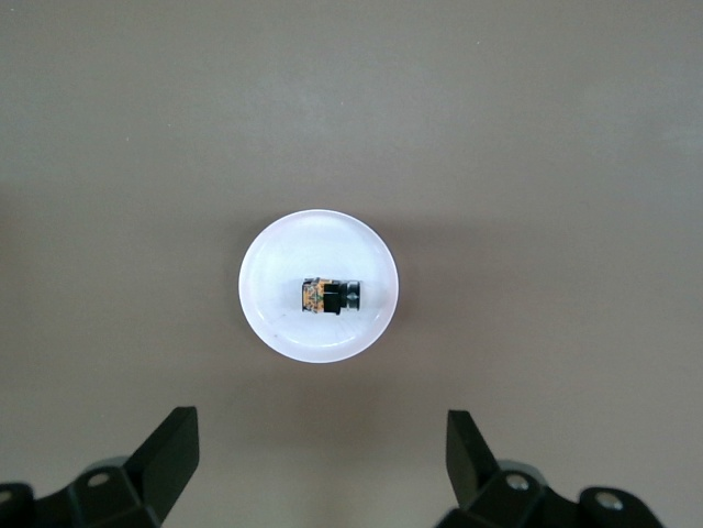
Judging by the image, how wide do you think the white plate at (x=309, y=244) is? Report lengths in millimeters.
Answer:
186 mm.
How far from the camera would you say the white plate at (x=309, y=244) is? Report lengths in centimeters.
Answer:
49.7 cm.
